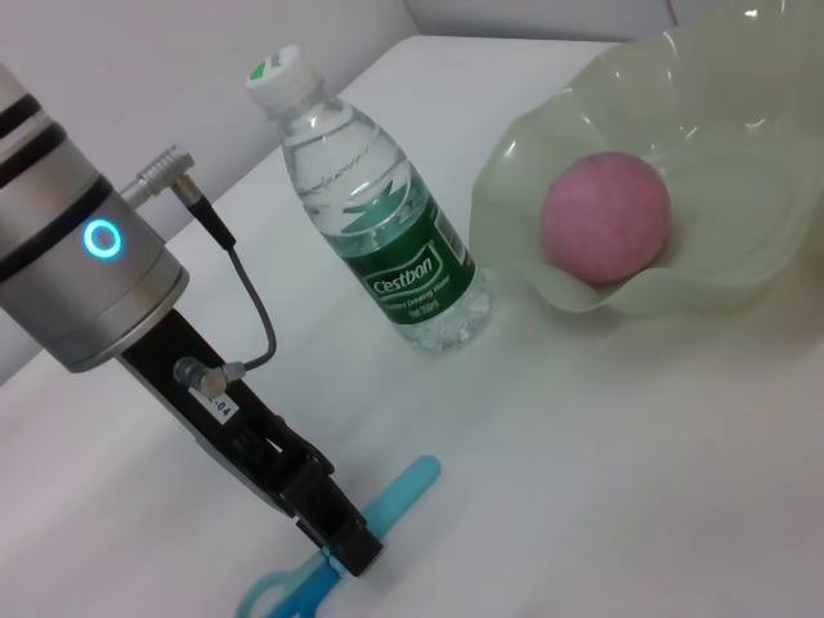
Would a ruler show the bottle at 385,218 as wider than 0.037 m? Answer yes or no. yes
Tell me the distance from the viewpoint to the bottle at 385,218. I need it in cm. 38 cm
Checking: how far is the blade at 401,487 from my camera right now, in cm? 38 cm
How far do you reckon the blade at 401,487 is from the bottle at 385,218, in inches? 5 in
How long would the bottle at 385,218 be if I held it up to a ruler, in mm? 179 mm
